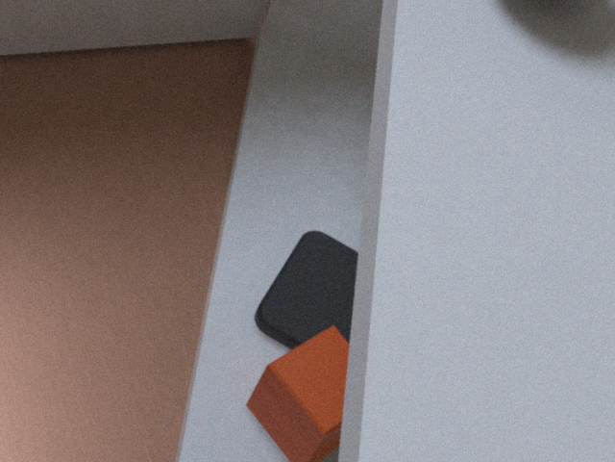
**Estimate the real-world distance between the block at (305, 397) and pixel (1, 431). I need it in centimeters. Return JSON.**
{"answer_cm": 13.2}

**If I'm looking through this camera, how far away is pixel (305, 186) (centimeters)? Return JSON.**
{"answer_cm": 62.0}

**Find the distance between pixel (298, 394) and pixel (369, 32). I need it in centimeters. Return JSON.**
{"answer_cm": 25.5}

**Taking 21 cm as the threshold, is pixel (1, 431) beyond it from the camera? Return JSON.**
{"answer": true}

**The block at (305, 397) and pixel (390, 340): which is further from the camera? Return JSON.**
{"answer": "block at (305, 397)"}

